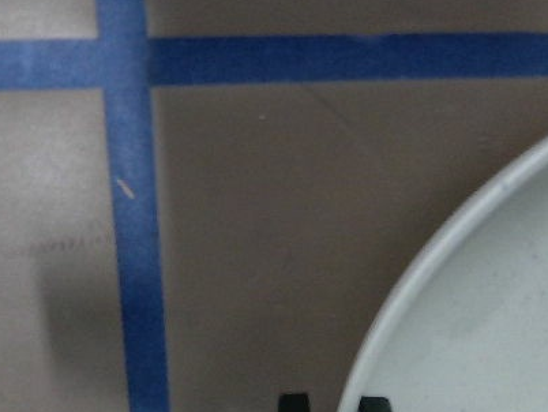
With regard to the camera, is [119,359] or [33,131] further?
[119,359]

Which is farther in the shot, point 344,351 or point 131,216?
point 344,351

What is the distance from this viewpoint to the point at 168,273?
16.1 cm

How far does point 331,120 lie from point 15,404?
11.0 centimetres

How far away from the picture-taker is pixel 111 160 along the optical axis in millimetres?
150

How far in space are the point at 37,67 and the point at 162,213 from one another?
0.142 ft

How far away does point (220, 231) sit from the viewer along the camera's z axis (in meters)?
0.16

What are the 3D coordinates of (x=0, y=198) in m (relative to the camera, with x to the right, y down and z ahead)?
(-0.064, -0.002, 0.149)

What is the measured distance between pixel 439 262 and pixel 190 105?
0.07 m

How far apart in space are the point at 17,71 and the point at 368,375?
0.368ft

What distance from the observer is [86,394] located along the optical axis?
168mm

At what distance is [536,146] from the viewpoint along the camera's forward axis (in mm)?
165

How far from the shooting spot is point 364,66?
0.15 m

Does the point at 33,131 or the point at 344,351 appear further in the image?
the point at 344,351

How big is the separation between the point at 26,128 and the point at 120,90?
0.02 metres

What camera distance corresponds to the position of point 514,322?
0.17 m

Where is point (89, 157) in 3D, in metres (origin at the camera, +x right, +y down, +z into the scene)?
(-0.043, -0.011, 0.150)

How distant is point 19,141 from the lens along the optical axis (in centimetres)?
14.6

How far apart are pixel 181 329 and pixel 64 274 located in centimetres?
3.3

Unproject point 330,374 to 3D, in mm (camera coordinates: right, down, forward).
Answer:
(16, 48, 179)

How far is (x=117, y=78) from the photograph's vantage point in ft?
0.48
